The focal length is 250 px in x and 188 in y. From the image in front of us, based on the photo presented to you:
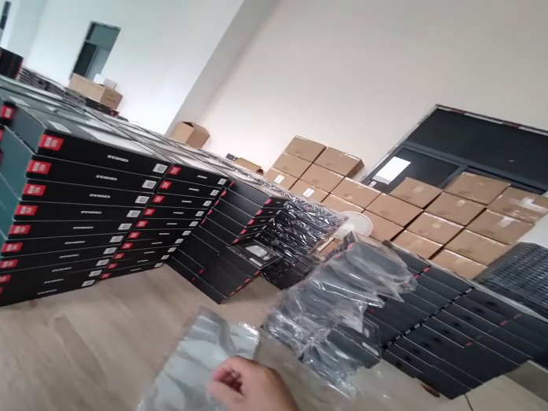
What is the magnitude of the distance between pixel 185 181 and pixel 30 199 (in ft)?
0.726

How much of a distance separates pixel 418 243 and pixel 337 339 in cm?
211.0

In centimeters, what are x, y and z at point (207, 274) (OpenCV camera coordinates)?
(-15.8, 21.4, 56.1)

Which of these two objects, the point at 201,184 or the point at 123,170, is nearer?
the point at 123,170

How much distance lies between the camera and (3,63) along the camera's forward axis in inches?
68.37

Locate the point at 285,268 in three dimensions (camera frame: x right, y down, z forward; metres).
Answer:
(0.029, 0.264, 0.791)

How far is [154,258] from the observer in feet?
1.688

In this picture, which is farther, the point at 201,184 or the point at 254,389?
the point at 201,184

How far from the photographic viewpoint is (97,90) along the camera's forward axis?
3.475 metres

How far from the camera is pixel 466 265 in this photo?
2195 mm

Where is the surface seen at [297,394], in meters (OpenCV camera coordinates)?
(0.040, 0.448, 0.436)

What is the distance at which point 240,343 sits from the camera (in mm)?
455

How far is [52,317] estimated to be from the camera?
0.312 metres

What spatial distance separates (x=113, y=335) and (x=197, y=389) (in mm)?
162

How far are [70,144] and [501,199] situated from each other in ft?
8.624

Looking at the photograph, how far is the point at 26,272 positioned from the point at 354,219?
205.1 cm

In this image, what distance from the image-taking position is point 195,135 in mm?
3157

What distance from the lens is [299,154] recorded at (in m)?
2.534

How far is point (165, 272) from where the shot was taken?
1.842 ft

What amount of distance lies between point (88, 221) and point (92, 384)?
0.890 feet
